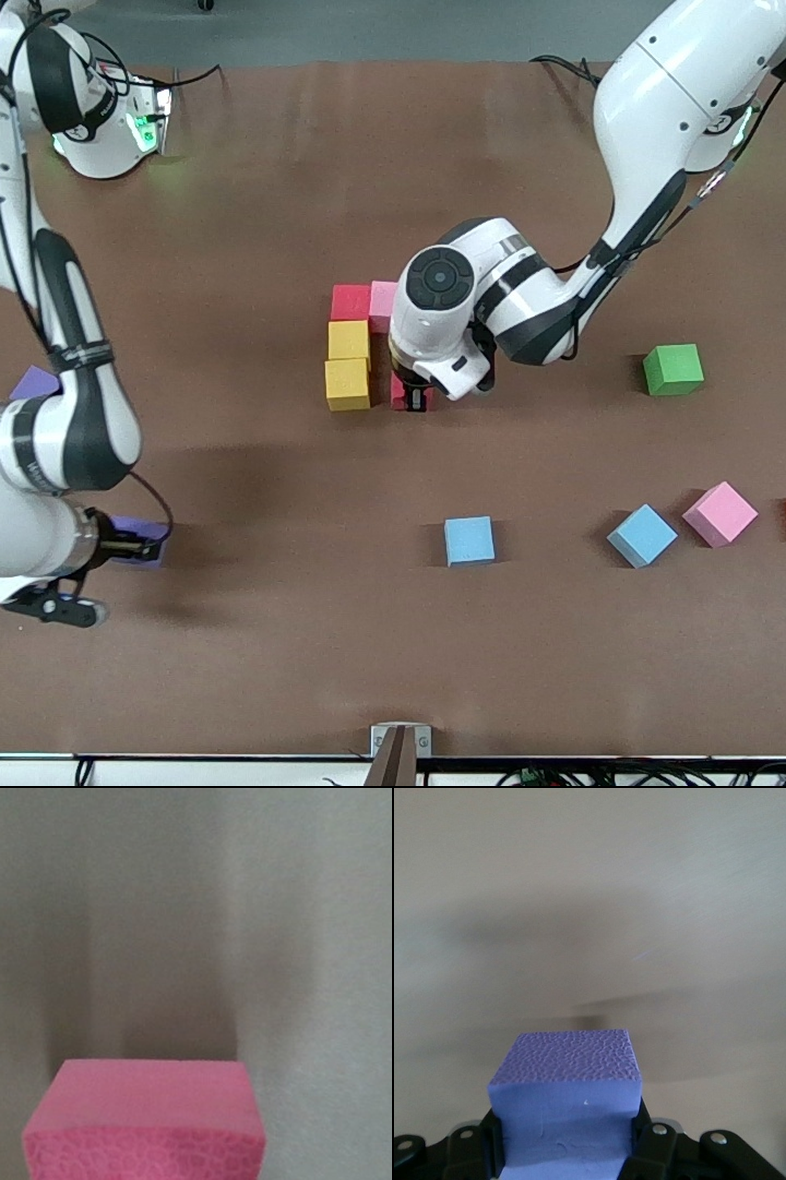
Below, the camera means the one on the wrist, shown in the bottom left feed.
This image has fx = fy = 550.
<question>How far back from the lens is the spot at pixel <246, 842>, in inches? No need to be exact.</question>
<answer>7 in</answer>
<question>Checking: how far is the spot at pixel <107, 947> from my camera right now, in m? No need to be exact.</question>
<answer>0.19 m</answer>
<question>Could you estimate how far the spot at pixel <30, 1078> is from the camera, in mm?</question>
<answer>197 mm</answer>
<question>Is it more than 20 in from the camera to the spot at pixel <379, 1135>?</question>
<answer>no</answer>
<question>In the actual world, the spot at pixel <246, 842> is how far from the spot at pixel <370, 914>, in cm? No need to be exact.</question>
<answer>5 cm</answer>
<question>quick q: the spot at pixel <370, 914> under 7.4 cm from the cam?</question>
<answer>no</answer>
